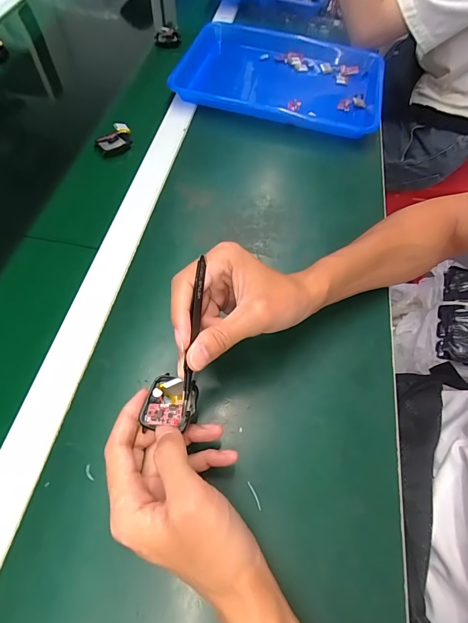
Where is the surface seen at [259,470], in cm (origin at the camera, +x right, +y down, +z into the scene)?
(2.2, 13.6, 29.0)

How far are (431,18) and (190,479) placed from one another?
81.5cm

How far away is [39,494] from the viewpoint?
0.894 ft

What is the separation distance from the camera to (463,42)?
634mm

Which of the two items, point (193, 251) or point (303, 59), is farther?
point (303, 59)

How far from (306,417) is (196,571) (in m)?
0.16

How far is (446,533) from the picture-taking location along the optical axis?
1.170 feet

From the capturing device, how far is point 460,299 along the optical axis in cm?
77.8

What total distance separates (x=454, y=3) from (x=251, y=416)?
762mm

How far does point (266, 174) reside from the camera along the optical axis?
1.569 feet

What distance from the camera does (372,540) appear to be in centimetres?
27.2

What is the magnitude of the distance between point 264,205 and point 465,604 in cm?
48.6

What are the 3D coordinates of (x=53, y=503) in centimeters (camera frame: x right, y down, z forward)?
(-14.4, 15.3, 26.9)

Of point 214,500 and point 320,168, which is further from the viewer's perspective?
point 320,168

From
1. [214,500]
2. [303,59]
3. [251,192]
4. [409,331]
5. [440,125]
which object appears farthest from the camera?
[409,331]

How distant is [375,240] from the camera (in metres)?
0.34

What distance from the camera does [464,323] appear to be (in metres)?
0.73

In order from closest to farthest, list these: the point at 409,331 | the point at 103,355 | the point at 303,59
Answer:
the point at 103,355 → the point at 303,59 → the point at 409,331

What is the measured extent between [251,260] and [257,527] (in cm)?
21.3

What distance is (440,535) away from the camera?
14.10 inches

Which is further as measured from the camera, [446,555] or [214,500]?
[446,555]

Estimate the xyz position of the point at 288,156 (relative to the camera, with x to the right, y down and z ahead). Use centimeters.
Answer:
(8.3, -23.6, 51.3)

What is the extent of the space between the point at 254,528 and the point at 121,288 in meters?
0.26
